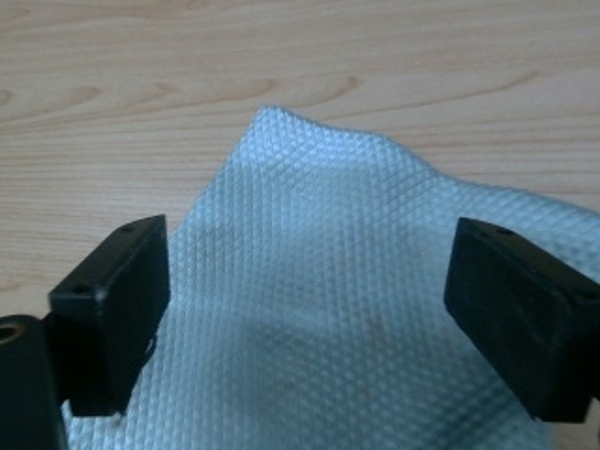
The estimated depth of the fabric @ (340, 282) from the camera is 4.8 inches.
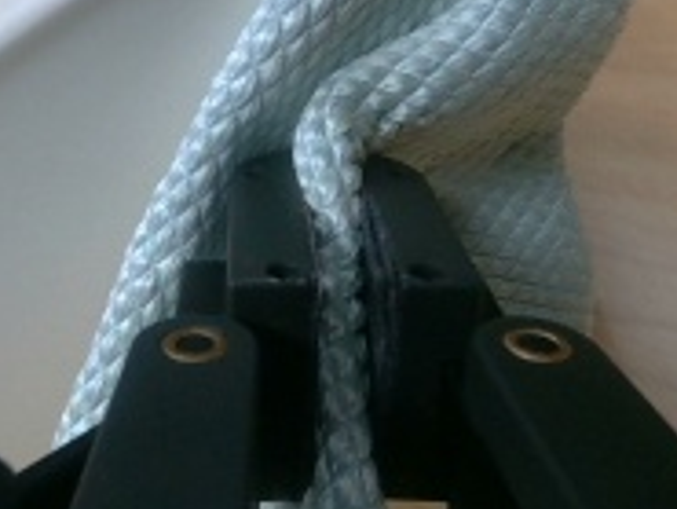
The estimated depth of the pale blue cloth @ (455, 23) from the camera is 3.9 inches.
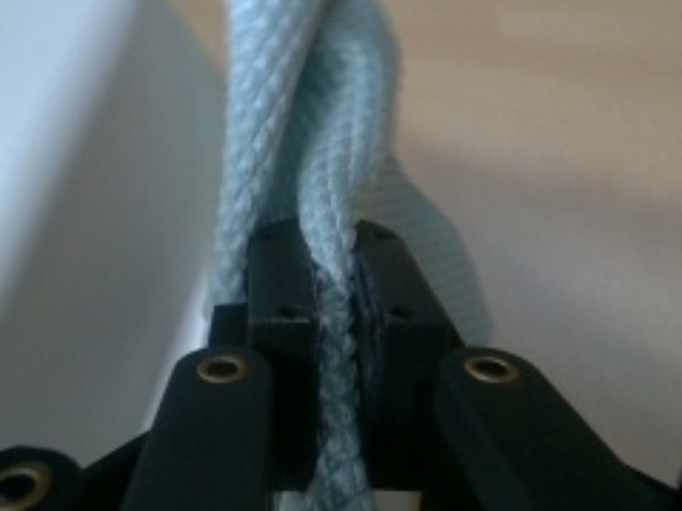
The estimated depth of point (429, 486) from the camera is 3.1 inches.
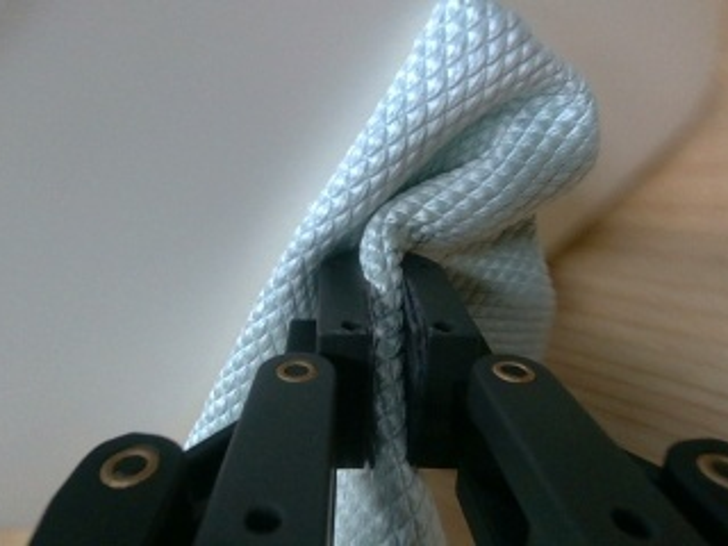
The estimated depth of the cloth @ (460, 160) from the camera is 3.9 inches.
